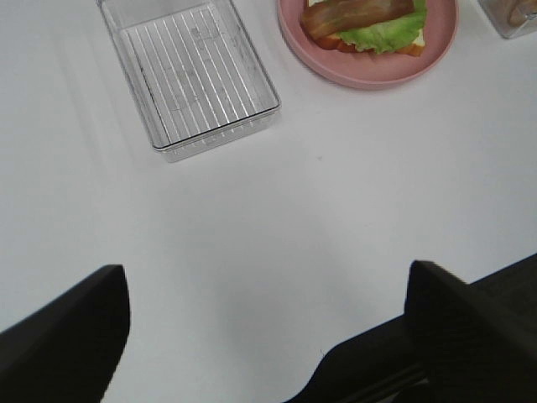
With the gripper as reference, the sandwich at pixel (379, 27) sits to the right.
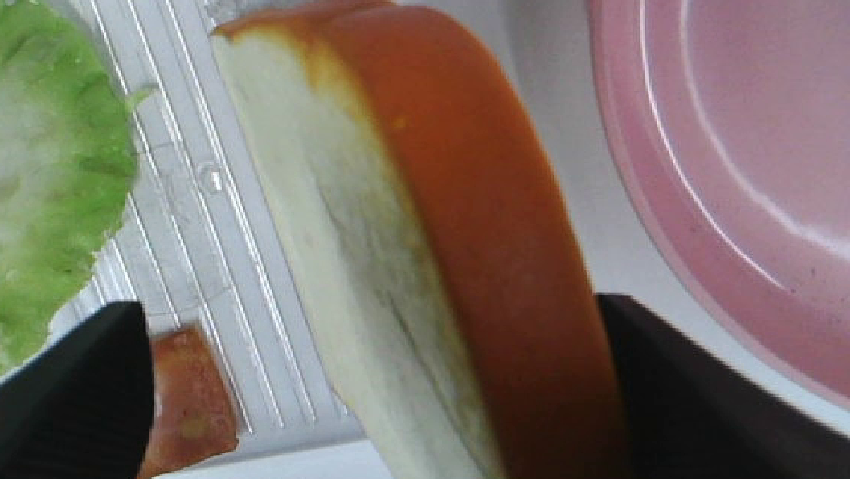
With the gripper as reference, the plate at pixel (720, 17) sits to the right.
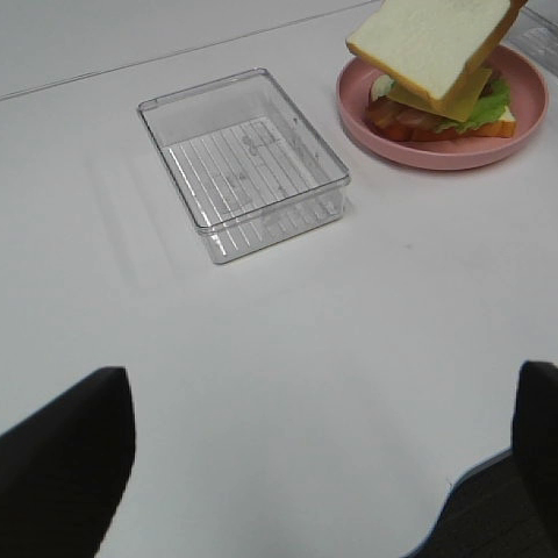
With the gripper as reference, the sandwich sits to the right.
